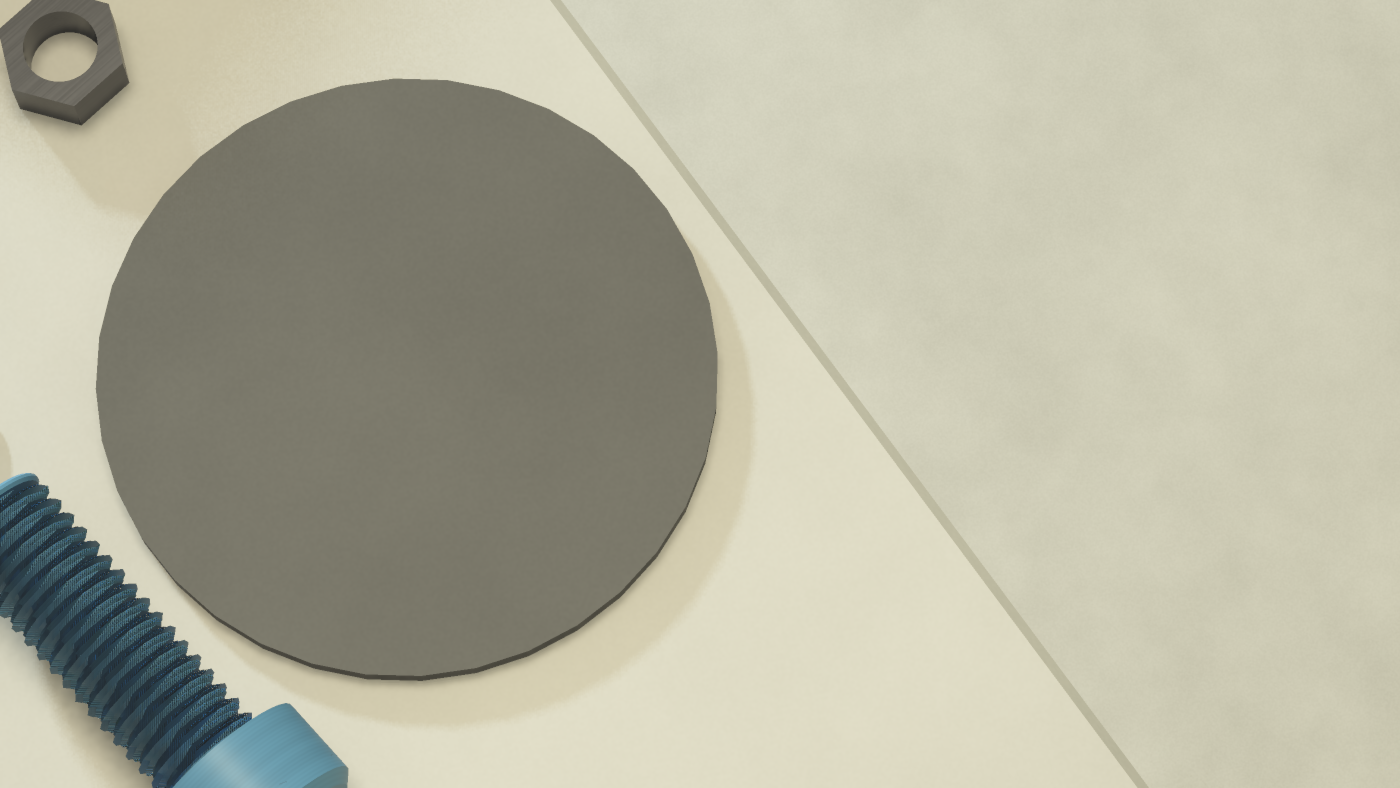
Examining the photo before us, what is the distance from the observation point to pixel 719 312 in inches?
28.20

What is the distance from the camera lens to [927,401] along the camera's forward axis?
1.357 m

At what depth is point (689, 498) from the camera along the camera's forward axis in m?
0.704

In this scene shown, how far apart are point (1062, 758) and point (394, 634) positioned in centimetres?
11.2

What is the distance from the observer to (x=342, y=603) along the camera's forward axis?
69.8 centimetres

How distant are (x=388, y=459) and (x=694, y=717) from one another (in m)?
0.067

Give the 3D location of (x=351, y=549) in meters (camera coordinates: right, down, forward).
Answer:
(-0.058, 0.026, 0.700)

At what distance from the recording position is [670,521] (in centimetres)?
70.2

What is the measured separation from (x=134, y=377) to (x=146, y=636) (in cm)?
5.1

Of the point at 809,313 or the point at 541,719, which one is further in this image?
the point at 809,313

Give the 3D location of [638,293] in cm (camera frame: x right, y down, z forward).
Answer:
(-1.0, -1.7, 71.3)

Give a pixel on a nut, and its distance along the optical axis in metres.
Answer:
[78, 90], 0.715 metres

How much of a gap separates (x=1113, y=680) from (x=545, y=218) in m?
0.648

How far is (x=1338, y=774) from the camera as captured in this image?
132.6 centimetres

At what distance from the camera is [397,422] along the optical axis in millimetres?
706

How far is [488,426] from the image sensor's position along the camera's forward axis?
2.317 feet

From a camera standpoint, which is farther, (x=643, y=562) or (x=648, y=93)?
(x=648, y=93)
